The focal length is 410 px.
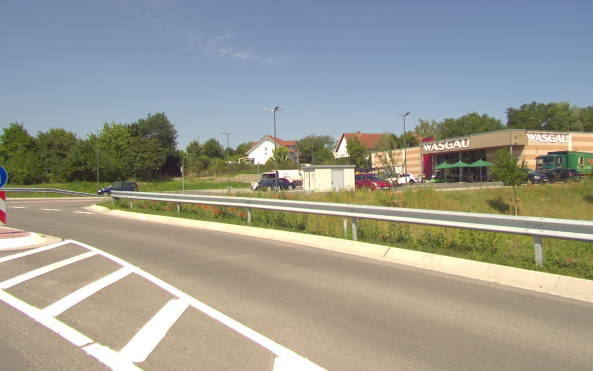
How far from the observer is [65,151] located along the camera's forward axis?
7835 centimetres

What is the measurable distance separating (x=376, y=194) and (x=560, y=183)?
2605cm

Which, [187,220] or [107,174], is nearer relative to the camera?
[187,220]

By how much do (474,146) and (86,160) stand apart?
200 ft

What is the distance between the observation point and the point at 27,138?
7746 centimetres

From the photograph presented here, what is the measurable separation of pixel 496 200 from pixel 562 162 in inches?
771

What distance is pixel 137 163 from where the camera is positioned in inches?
2945

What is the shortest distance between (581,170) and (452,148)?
18242mm

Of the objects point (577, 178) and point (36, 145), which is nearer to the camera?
point (577, 178)

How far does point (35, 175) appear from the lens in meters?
65.9

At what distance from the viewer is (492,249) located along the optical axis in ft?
74.5

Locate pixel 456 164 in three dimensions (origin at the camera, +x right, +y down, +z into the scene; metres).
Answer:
(25.14, -3.20, 64.09)

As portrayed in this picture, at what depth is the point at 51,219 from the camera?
49.4 feet

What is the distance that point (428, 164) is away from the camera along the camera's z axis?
70.2 metres

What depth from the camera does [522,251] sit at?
74.6 ft

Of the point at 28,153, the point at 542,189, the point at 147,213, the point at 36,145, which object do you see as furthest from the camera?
the point at 36,145

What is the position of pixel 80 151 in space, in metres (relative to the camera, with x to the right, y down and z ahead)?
(-36.26, -5.64, 69.84)

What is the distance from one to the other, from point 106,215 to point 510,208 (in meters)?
25.3

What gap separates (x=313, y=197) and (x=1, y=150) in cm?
7224

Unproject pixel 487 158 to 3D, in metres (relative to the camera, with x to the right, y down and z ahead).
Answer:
(27.36, -3.73, 58.19)

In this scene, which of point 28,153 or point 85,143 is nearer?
point 28,153

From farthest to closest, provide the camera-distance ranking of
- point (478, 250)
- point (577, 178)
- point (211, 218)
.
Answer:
point (577, 178)
point (478, 250)
point (211, 218)

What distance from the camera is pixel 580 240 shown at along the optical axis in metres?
6.06
